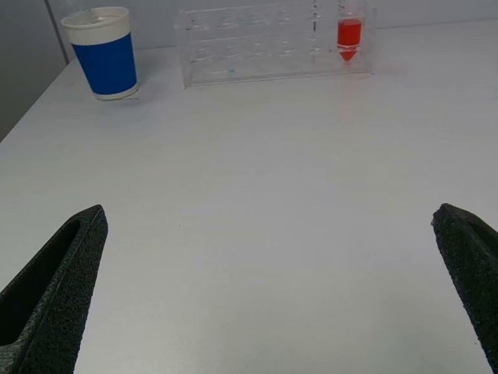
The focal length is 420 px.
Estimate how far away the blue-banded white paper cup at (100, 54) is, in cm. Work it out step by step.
Actual span ≈ 6.6 cm
Endpoints: (77, 57), (132, 50)
Span in the image = √((132 − 77)² + (57 − 50)²) = 55 px
Depth = focal length × actual span / span in the image = 420 × 6.6 / 55 = 50.4 cm
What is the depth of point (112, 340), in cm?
25.5
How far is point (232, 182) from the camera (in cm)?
37.1
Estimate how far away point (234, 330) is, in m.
0.252
